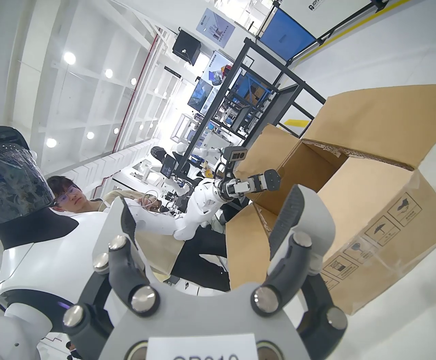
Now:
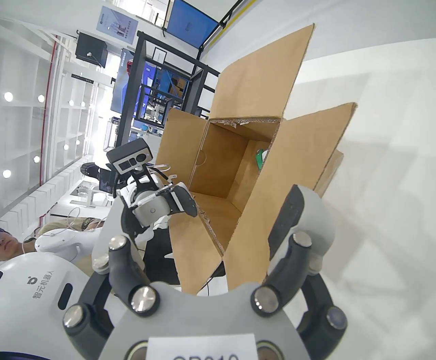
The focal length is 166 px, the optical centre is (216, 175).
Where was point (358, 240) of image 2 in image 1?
out of view
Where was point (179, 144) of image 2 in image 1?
[262, 155]
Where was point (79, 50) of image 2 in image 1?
[176, 46]
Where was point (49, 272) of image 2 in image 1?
hidden
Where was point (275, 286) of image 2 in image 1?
on the gripper
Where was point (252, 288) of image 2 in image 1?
on the gripper
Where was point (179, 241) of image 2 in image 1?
[241, 255]
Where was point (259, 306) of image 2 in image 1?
on the gripper
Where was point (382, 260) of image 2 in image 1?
out of view
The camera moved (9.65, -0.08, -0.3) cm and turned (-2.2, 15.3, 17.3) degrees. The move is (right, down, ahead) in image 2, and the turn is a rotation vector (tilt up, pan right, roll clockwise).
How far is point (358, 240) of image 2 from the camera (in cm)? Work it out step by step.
Same point in image 1: out of view, so can't triangulate
Depth by eye ≈ 23.8 cm
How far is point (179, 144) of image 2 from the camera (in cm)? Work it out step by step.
Same point in image 1: (262, 155)
Lens distortion: small
Corrected for the turn = (262, 155) rotated by (2.2, -15.3, -17.3) degrees = (209, 143)
Shift in x = 209 − 179 = 30 px
Pixels from centre = 209 − 216 = -7 px
Depth = (focal length × move right − pixels from centre × move ahead) ÷ shift = (166 × 9.65 − (-7) × (-0.3)) ÷ 30 = (1601.9 − 2.1) ÷ 30 = 1599.8 ÷ 30 = 53.3 cm
